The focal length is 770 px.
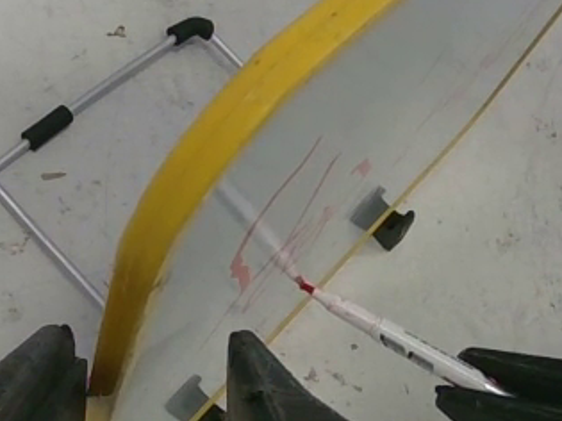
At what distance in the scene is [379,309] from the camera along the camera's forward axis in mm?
444

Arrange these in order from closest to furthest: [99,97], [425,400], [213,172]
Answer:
[213,172]
[99,97]
[425,400]

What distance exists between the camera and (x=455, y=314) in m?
0.473

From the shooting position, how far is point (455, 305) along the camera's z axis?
1.558ft

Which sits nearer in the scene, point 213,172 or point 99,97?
point 213,172

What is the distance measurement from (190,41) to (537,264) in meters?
0.266

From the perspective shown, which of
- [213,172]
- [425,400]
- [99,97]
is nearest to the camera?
[213,172]

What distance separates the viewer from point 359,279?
44.4 centimetres

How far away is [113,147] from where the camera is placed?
38.8cm

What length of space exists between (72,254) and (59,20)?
125 mm

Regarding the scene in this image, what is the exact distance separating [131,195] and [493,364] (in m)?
0.187

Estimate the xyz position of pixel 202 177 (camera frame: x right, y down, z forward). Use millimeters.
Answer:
(-9, -4, 89)

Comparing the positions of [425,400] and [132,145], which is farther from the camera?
[425,400]

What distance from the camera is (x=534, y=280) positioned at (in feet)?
1.692

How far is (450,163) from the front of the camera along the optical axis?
509 mm

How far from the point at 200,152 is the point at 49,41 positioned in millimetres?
329

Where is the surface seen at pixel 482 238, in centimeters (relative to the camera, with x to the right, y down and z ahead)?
(12.4, 1.8, 50.3)

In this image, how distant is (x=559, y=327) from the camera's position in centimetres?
51.4

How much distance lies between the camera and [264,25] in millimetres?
465

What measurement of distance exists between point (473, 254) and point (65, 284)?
0.261 meters

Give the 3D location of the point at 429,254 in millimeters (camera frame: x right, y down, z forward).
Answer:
(86, 27, 476)

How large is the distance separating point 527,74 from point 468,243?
15.2 cm
